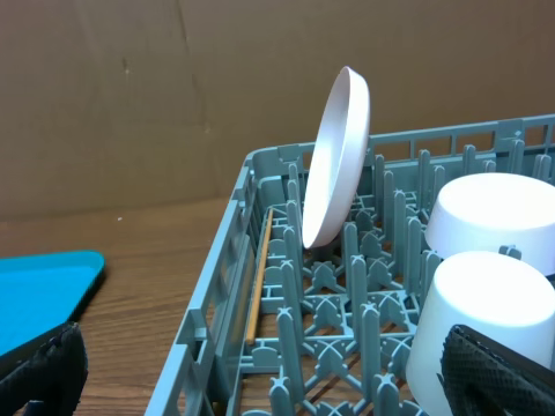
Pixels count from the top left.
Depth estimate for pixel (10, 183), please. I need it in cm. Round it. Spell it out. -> sixty-five centimetres
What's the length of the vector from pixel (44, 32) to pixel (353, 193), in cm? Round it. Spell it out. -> fifty-two centimetres
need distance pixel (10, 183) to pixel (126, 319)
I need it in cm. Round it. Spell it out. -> forty-four centimetres
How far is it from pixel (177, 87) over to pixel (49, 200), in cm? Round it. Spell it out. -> thirty-three centimetres
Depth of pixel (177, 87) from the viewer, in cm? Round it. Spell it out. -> fifty-six centimetres
